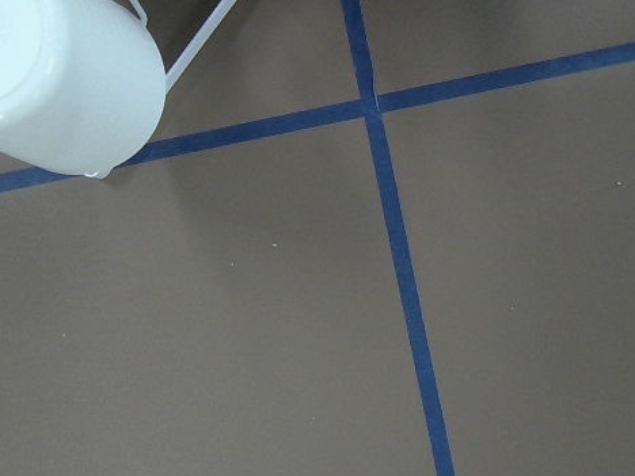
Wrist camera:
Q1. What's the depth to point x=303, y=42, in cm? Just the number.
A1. 34.3

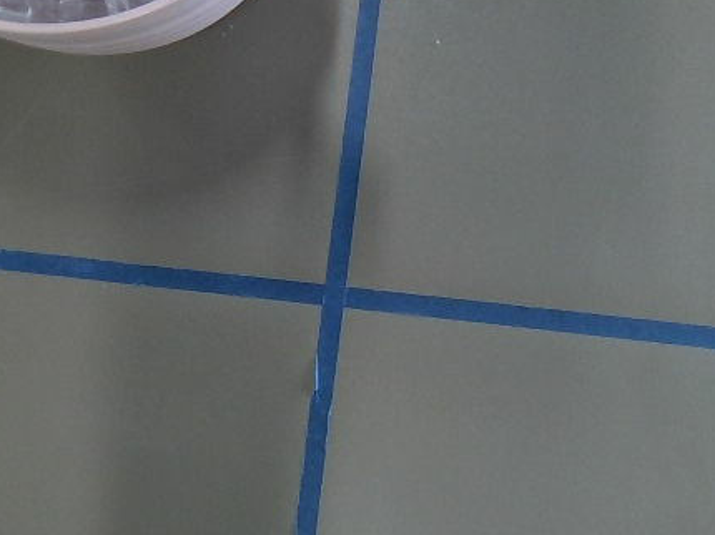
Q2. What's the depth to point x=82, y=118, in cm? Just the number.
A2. 37.2

